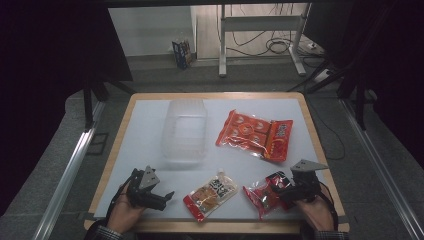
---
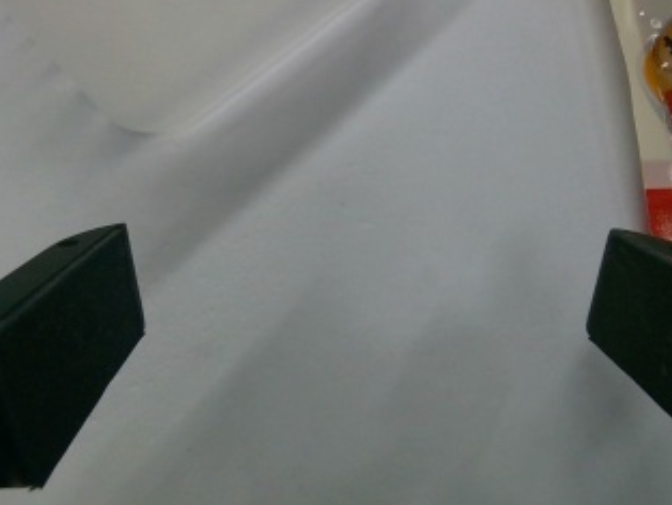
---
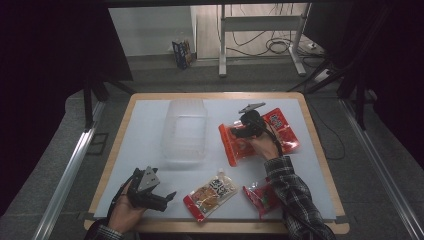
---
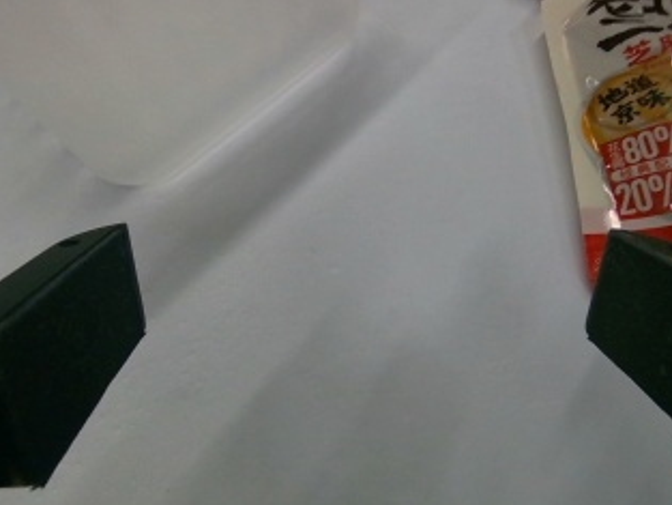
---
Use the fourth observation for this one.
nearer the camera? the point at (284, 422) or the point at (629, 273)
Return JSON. {"estimate": "point at (629, 273)"}
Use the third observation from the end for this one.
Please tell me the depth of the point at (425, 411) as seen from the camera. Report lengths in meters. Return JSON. {"estimate_m": 0.116}
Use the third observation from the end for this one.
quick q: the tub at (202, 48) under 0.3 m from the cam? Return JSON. {"estimate": true}
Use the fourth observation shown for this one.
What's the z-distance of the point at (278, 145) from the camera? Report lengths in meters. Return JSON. {"estimate_m": 0.181}
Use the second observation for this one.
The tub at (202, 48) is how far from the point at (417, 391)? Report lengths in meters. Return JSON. {"estimate_m": 0.121}
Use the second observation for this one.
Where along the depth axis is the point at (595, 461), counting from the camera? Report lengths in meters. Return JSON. {"estimate_m": 0.106}
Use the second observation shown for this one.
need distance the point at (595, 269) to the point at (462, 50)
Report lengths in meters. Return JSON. {"estimate_m": 0.090}
